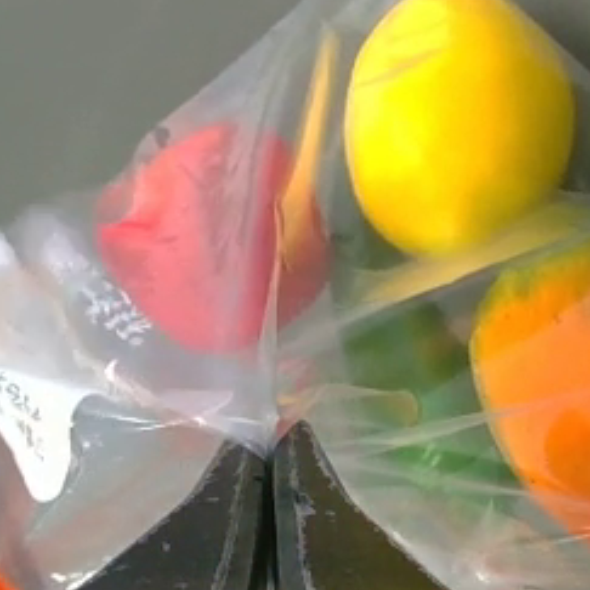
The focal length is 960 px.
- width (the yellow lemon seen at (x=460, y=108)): 7 centimeters
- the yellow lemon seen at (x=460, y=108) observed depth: 27 centimeters
